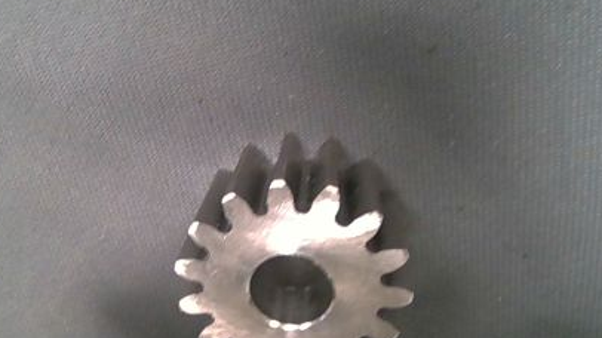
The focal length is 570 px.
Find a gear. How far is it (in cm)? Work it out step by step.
Pixel: (285, 215)
Opposite edges: (184, 297), (378, 232)
Size in the image = √((378 - 184)² + (297 - 232)²) = 205 px
Real size ≈ 3.6 cm
Distance = focal length · real size / size in the image = 570 · 3.6 / 205 = 10.0 cm
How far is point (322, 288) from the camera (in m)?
0.102
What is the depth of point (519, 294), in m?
0.119
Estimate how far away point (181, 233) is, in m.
0.122
